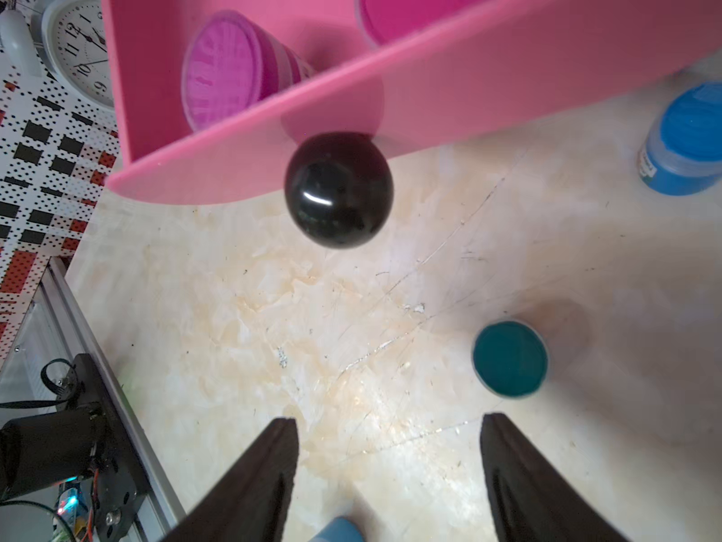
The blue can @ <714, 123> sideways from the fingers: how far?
Approximately 12.6 cm to the right.
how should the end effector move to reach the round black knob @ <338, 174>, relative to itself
Roughly 1.2 cm to the left, 7.3 cm up and 1.4 cm forward.
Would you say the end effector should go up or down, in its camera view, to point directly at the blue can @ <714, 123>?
Looks like up.
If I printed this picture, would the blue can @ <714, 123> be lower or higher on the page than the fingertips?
In the picture, the blue can @ <714, 123> appears higher than the fingertips.
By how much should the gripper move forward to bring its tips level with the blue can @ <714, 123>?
Roughly 6.6 cm.
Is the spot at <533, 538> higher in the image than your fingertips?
No.
